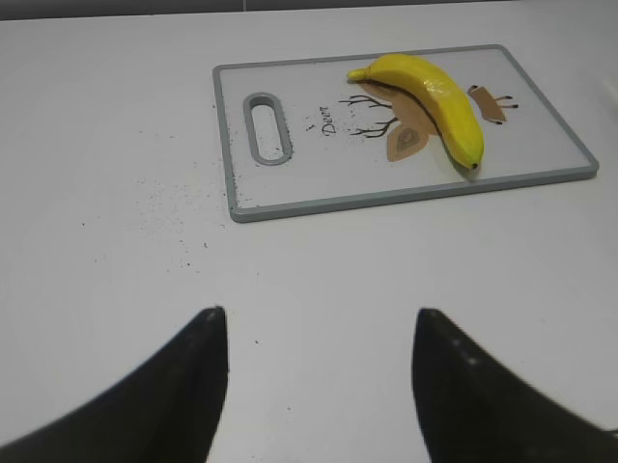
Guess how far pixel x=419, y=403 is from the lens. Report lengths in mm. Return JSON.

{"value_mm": 112}

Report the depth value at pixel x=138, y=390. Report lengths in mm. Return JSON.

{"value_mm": 80}

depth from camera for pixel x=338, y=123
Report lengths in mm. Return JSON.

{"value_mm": 487}

